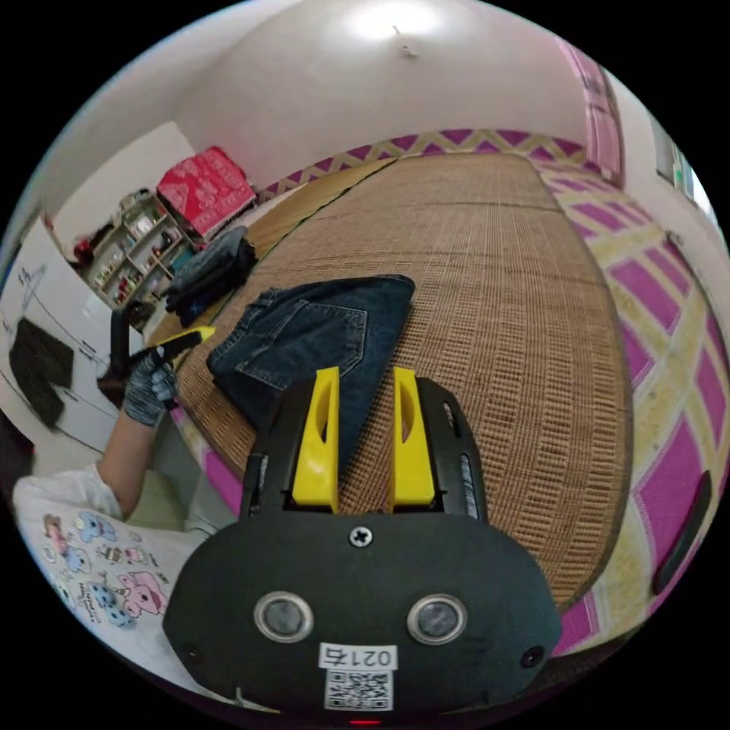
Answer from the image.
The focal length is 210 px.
Camera distance of pixel (229, 343), in cm? No need to be exact. Number only.
37

Camera distance of pixel (536, 415), in cm? No need to be exact. Number only.
18

Camera distance of pixel (229, 303), in cm? No need to be exact. Number only.
57

Camera distance of pixel (407, 347), in cm? No need to be exact. Number only.
28

Camera distance of pixel (196, 409), in cm? No need to be exact. Number only.
39

